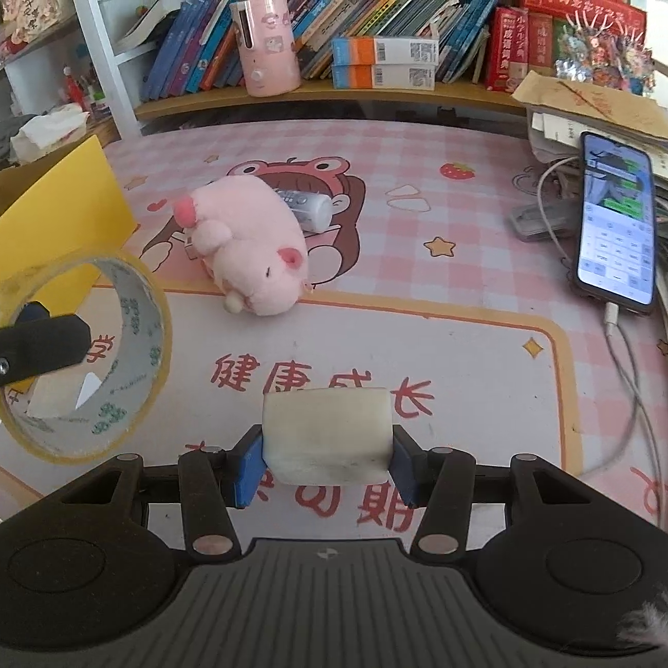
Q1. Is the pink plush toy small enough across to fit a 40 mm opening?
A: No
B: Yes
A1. A

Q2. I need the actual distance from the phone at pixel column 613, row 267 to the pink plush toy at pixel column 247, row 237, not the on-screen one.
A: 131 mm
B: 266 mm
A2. B

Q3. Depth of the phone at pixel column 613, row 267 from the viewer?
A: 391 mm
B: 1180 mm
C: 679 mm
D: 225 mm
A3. D

